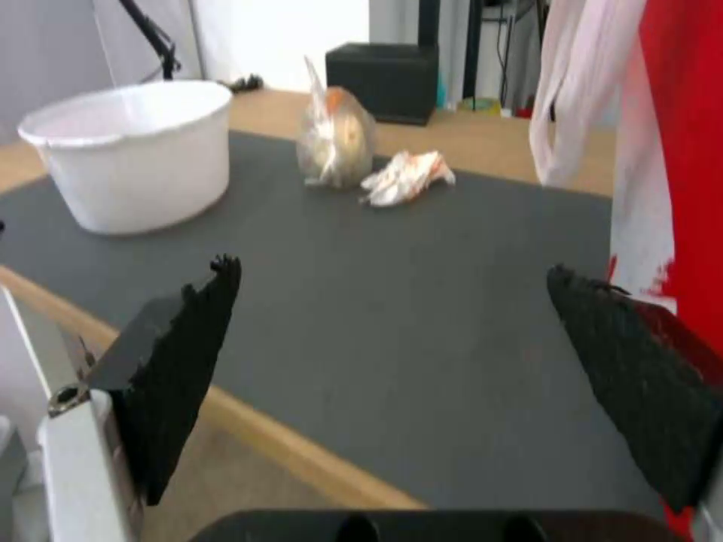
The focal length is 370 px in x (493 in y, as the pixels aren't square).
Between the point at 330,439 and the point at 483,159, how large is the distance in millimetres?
443

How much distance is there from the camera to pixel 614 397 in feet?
0.299

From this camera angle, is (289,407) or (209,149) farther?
(209,149)

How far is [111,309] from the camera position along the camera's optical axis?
0.345 m

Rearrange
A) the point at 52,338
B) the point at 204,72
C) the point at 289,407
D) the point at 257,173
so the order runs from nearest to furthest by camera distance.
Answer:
the point at 289,407
the point at 257,173
the point at 52,338
the point at 204,72

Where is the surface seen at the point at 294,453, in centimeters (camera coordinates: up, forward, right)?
(-9.4, 24.8, -4.6)

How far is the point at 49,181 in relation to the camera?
53.8 cm

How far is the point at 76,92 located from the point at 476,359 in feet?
4.333

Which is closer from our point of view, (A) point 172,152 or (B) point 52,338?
(A) point 172,152

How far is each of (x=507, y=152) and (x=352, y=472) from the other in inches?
19.32

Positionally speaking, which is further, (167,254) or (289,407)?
(167,254)

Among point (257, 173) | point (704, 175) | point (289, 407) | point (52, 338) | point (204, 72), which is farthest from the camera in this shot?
point (204, 72)

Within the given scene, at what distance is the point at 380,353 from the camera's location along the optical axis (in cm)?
29.8

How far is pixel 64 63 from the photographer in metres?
1.060

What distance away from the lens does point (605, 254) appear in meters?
0.387

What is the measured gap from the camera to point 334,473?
23.5 centimetres

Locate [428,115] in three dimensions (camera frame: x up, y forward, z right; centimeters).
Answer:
(21.8, 69.9, 12.4)

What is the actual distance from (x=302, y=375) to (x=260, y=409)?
37 millimetres

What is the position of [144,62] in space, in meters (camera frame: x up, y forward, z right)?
(0.477, 1.128, -0.673)

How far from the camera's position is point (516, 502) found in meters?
0.213

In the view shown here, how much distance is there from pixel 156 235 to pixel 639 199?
0.452 meters

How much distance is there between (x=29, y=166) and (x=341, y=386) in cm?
63.2

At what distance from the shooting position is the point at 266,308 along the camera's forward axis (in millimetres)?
340
